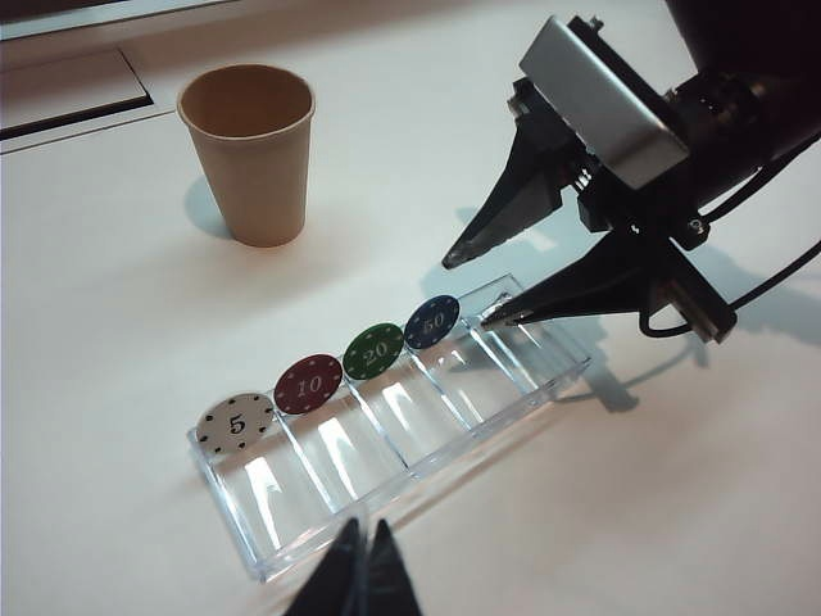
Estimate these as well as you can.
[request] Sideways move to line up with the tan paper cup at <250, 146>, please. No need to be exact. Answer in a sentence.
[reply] The lateral shift required before the jaws line up with the tan paper cup at <250, 146> is 8 cm left.
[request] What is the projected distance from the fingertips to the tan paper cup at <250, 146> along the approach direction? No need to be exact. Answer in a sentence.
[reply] Ignoring sideways offset, the tan paper cup at <250, 146> is ahead of the fingertips along the gripper's axis by 25 cm.
